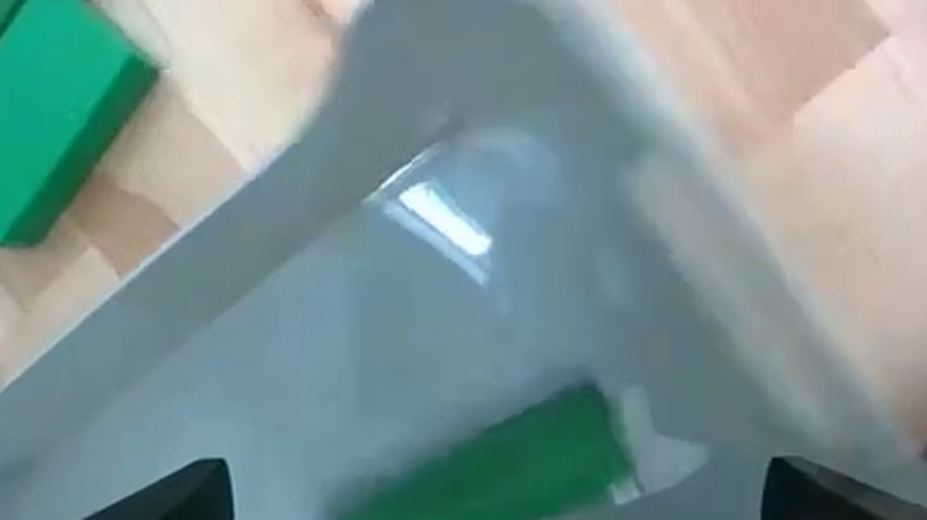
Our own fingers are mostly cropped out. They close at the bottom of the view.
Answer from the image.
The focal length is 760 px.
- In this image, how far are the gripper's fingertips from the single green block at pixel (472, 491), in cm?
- Close to 6.2 centimetres.
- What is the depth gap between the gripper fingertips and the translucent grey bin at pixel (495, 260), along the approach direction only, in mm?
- Around 85 millimetres forward.
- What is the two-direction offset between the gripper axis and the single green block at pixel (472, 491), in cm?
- It's 0.4 centimetres left and 3.0 centimetres down.
